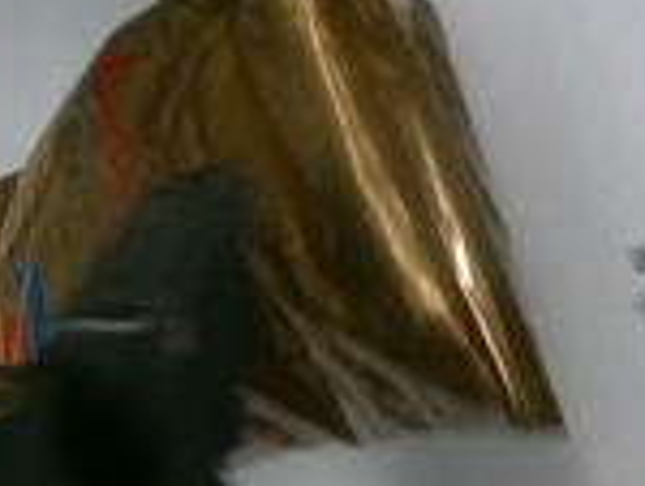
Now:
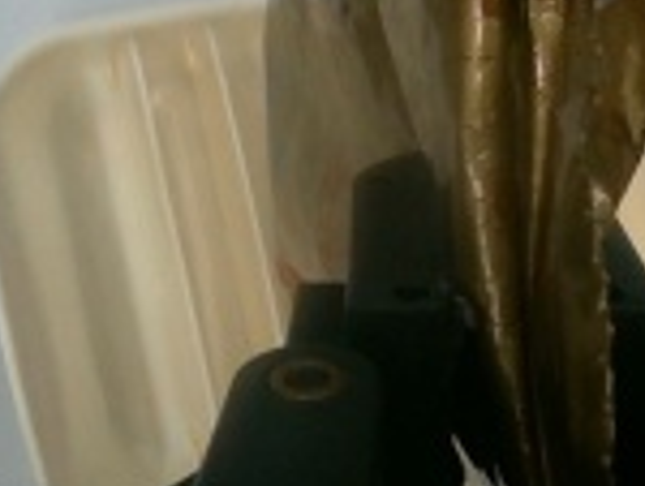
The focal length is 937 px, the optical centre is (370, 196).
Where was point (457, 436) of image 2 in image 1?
on the gripper
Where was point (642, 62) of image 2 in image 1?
on the gripper
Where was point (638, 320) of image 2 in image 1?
on the gripper
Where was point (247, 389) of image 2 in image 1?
on the gripper
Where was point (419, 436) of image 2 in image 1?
on the gripper
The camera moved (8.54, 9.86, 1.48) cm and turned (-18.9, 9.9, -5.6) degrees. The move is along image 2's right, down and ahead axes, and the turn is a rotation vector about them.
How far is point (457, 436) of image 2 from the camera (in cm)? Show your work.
Match in image 1: it moves with the camera, so can't triangulate
Depth by eye: about 8.5 cm
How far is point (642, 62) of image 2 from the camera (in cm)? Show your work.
Match in image 1: it moves with the camera, so can't triangulate
Depth by eye: about 8.7 cm
